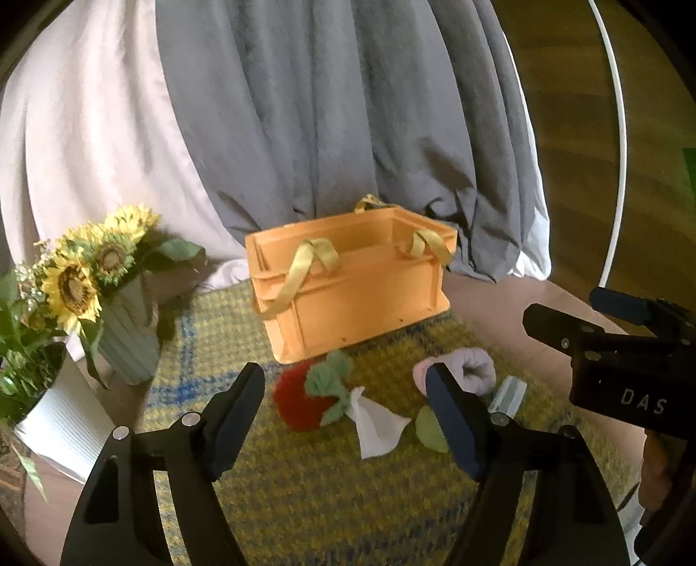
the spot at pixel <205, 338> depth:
0.411 m
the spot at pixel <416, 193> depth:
0.535 m
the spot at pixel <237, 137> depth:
0.355 m
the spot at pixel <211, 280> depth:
0.519 m
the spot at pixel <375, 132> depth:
0.479 m
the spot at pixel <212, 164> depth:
0.389 m
